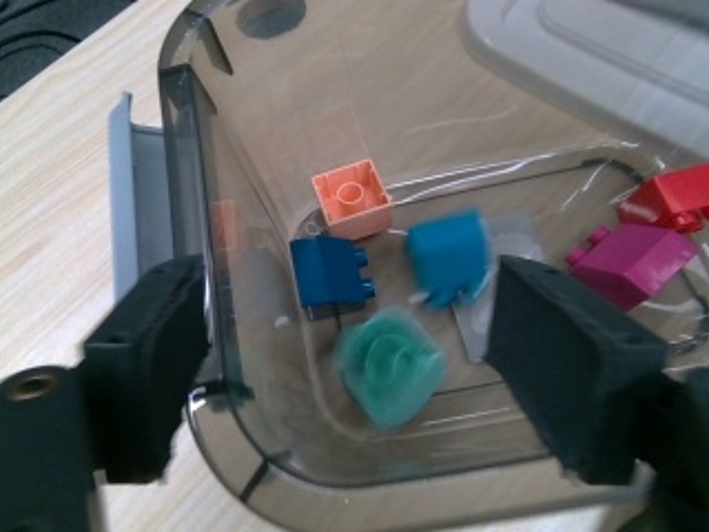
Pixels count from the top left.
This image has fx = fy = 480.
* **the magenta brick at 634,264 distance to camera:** 8.2 in
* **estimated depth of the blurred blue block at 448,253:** 8.9 in
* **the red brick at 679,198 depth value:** 8.8 in
